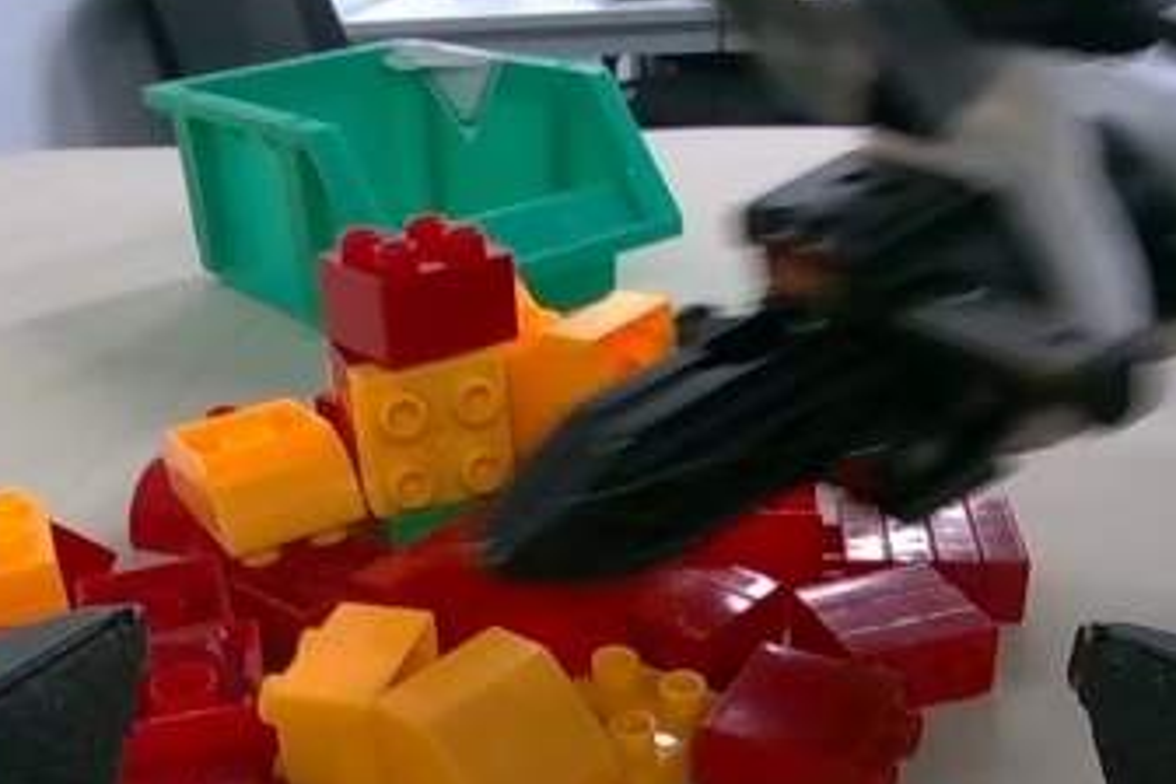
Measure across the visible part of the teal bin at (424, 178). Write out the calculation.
True size ≈ 17.6 cm
Edges: (190, 194), (651, 163)
Apparent size = √((651 - 190)² + (194 - 163)²) = 462 px
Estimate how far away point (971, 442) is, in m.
0.247
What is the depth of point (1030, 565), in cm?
29.3
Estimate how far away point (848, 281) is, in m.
0.234
